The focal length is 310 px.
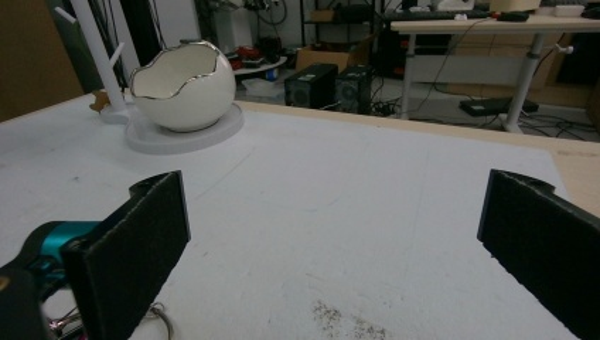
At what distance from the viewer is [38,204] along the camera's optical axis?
0.32 m

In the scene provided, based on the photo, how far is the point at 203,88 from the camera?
0.37m

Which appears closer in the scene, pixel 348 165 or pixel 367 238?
pixel 367 238

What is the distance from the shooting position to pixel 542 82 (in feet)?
6.37

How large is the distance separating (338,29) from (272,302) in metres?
3.05

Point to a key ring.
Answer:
(160, 315)

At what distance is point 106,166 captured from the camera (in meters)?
0.37

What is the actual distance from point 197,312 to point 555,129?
2151mm

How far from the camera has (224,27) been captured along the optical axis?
2.88m

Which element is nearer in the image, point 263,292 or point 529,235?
point 529,235

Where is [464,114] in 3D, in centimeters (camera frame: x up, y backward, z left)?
(35.2, -194.4, -104.7)

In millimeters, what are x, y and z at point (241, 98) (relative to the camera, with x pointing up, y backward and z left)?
(588, -2547, 485)

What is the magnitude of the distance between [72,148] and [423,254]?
0.46 m

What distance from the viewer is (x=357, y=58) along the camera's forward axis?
2.56 metres

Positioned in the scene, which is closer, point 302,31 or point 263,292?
point 263,292

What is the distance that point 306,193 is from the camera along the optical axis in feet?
0.99

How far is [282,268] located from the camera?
0.23 m

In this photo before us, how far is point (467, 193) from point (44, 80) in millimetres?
1849
